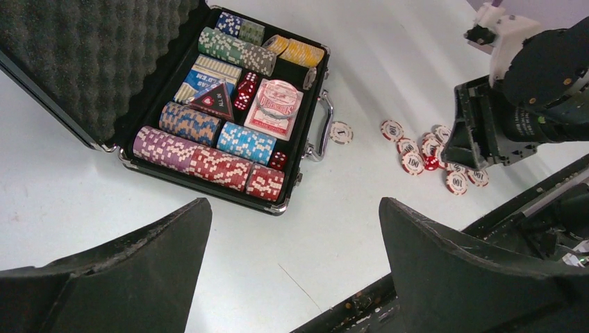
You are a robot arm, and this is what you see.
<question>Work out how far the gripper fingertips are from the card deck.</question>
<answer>The fingertips are 29.4 cm from the card deck.</answer>
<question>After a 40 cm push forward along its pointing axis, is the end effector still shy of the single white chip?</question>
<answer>no</answer>
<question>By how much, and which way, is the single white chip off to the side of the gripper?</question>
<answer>About 7.2 cm right.</answer>
